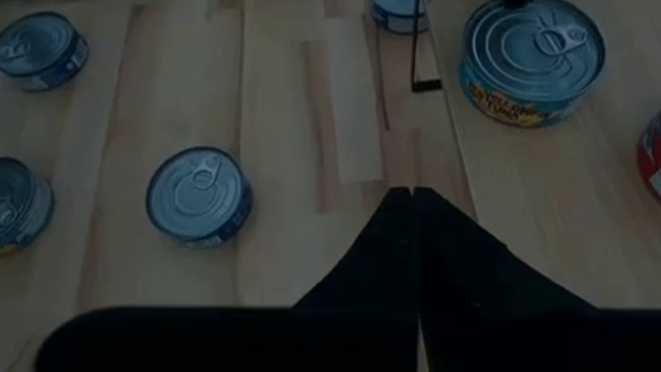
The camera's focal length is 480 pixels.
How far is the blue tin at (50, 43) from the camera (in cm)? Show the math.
Physical size ≈ 7.9 cm
Endpoints: (12, 76), (72, 25)
Apparent size = √((72 - 12)² + (76 - 25)²) = 79 px
Distance = focal length · physical size / apparent size = 480 · 7.9 / 79 = 48.0 cm
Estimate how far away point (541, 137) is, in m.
0.297
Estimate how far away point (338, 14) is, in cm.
55.2
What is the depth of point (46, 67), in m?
0.495
